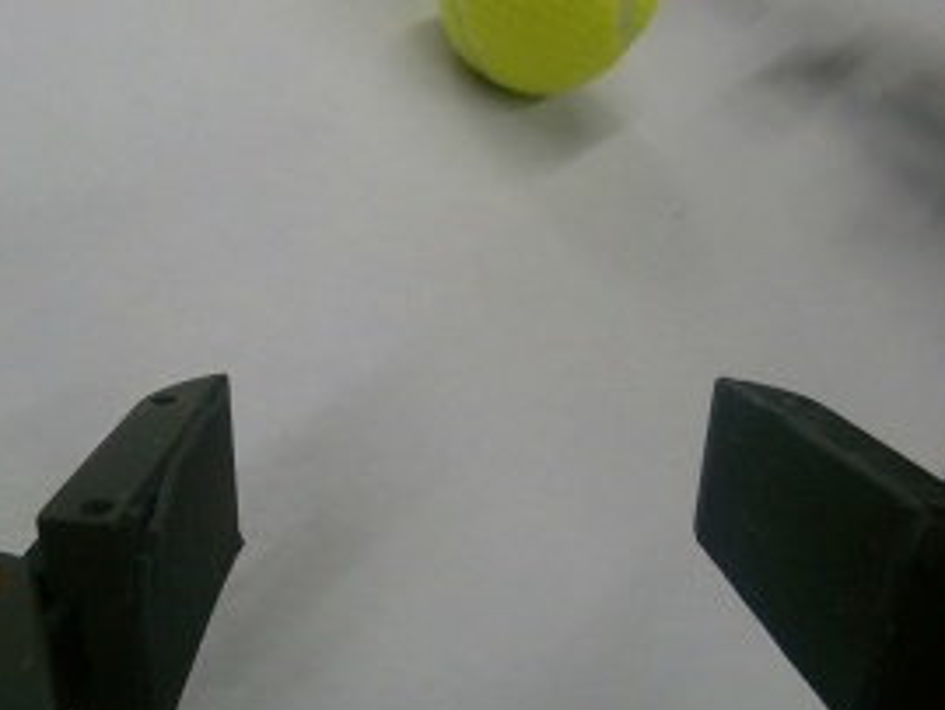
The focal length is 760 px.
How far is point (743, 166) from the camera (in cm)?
27.5
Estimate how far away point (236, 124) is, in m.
0.197
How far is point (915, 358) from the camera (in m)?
0.252
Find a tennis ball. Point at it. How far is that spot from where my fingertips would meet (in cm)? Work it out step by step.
Where the fingertips would meet: pixel (461, 463), depth ≈ 11.2 cm
Tennis ball: pixel (537, 43), depth ≈ 21.3 cm
Ahead = object depth - fingertip depth = 21.3 - 11.2 = 10.1 cm
Right of the fingertips ≈ 3.1 cm
Down from the fingertips ≈ -11.2 cm
Straight-line distance = √(ahead² + right² + down²) = √(10.1² + 3.1² + (-11.2)²) = 15.4 cm
